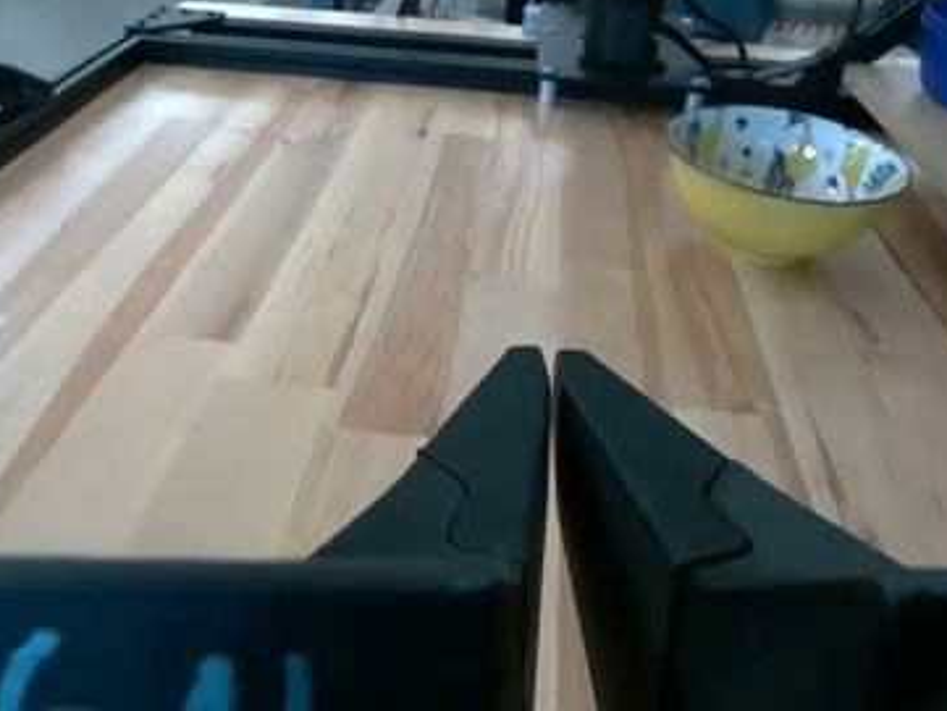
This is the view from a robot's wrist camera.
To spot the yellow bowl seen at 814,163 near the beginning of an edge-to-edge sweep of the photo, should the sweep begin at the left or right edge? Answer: right
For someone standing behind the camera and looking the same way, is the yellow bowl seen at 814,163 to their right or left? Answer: right
